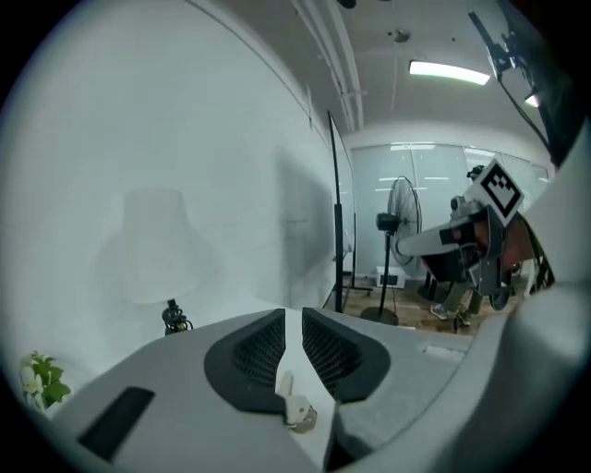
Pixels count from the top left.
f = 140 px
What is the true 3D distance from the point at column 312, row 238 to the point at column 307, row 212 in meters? My estimate is 0.245 m.
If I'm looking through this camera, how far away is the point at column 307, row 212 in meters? The camera is 1.099 m from the point at column 307, row 212.
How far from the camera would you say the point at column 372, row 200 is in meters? It's roughly 2.252 m from the lens.
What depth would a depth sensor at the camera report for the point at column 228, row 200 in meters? The camera is 0.463 m from the point at column 228, row 200.
